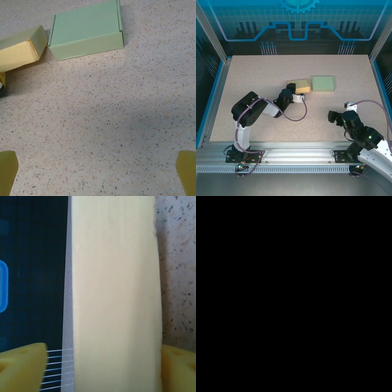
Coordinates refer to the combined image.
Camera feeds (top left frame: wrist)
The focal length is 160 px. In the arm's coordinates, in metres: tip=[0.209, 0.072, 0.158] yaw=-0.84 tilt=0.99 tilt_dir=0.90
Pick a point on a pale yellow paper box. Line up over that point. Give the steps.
Pale yellow paper box: pixel (7, 51)
Spot straight below the gripper: (123, 175)
Gap right in the image ≈ -0.189 m
Gap up in the image ≈ 0.211 m
Image right, in the arm's axes = (cos(yaw), sin(yaw)) = (cos(-0.84), sin(-0.84)) = (0.667, -0.745)
Image up, in the arm's axes = (-sin(yaw), cos(yaw)) = (0.745, 0.667)
Move = gap right × image right + gap up × image up = -0.189 × (0.667, -0.745) + 0.211 × (0.745, 0.667) = (0.031, 0.282) m
New position = tip + move = (0.209, 0.072) + (0.031, 0.282) = (0.240, 0.354) m
Distance to move = √(0.031² + 0.282²) = 0.284 m
Lined up before the move (within 0.02 m)? 0.284 ≥ 0.02, so no
